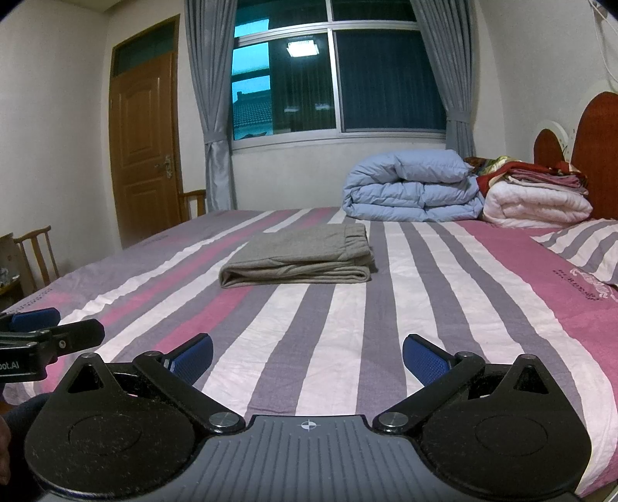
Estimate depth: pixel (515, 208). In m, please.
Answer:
about 0.85 m
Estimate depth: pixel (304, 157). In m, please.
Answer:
about 1.87 m
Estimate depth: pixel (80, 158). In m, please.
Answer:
about 1.71 m
